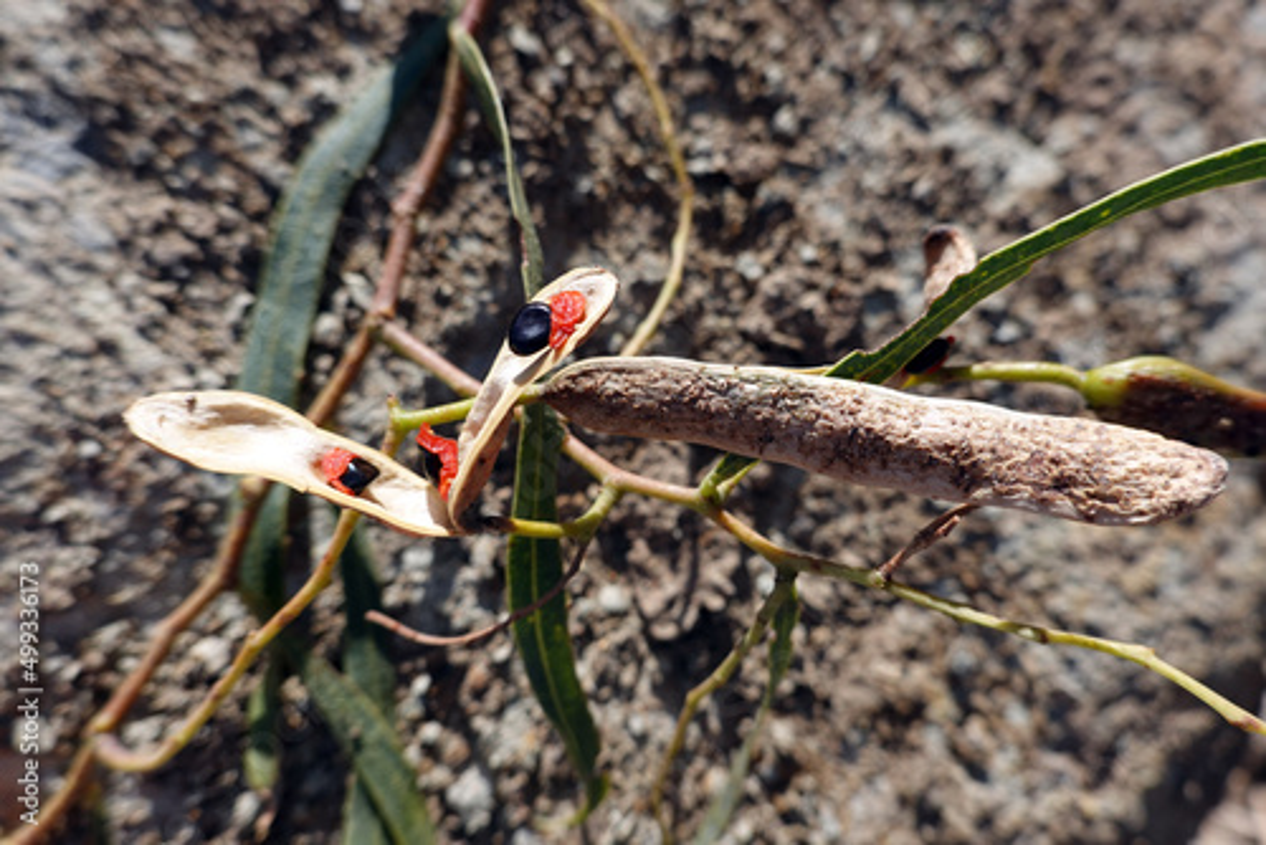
Camera distance of the open seed pod at column 287, row 454?
Answer:
12.4 cm, roughly.
From the camera, how far is the dried seed pod at column 897, row 436?
Answer:
The dried seed pod at column 897, row 436 sits about 11.0 cm away.
How far off is point column 249, row 347 from whoever took this picture?
Answer:
Looks like 17.0 cm.
Tell me the distance from the camera to point column 467, row 279.
Answer:
The camera is 18.4 cm from point column 467, row 279.
Could you estimate how far point column 89, row 120 is from the camera?
Answer:
Depth: 16.4 cm.
